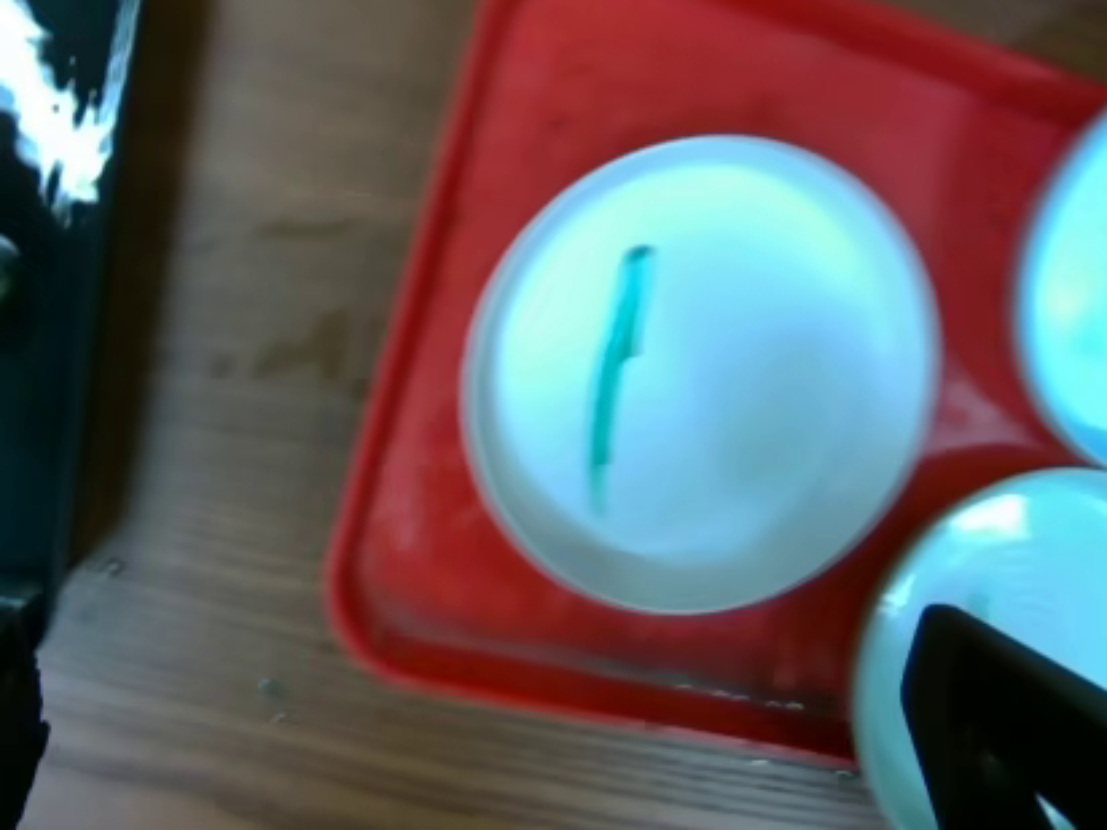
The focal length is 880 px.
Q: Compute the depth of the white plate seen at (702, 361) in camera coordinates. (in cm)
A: Its depth is about 34.6 cm.
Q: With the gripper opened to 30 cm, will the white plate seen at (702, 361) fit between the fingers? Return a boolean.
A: true
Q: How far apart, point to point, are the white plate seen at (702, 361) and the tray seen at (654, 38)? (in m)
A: The distance is about 0.124 m.
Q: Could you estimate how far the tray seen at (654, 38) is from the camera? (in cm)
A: The depth is 32.3 cm.
